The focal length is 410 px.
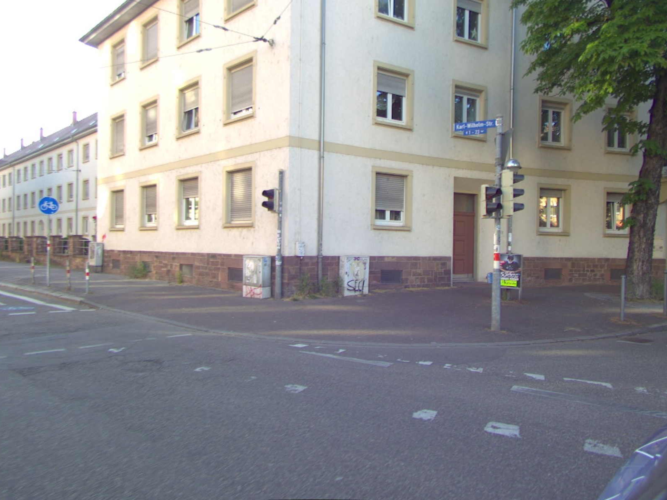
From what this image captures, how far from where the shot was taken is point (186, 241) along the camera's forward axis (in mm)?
13730

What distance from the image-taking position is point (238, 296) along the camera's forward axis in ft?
36.4

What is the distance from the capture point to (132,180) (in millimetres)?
16159

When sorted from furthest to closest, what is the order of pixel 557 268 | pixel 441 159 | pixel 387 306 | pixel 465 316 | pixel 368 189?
pixel 557 268 → pixel 441 159 → pixel 368 189 → pixel 387 306 → pixel 465 316

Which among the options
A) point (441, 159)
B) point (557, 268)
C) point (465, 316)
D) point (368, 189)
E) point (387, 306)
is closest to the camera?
point (465, 316)

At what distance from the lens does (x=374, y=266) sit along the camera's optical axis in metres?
12.2

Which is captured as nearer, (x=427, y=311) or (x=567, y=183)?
(x=427, y=311)

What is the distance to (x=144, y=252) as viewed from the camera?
15411 mm

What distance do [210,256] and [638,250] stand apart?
12353 mm

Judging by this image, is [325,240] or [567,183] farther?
[567,183]

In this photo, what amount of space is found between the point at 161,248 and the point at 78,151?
2678 cm

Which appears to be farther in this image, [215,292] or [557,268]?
[557,268]

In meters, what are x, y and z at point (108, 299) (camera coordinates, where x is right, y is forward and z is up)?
(-6.09, 10.97, -1.30)

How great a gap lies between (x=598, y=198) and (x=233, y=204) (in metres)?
13.2

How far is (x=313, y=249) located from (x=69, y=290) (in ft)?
25.8

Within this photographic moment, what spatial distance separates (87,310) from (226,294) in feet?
11.2

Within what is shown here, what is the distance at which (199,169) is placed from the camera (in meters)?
13.3

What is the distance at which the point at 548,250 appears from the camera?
15138mm

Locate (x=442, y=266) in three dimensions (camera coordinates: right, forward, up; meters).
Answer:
(3.47, 13.38, -0.51)

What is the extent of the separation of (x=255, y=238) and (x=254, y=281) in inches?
50.2

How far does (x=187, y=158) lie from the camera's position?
1365 centimetres

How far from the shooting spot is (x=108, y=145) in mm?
17519

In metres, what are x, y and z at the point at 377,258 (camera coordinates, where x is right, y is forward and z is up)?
(1.27, 12.22, -0.22)
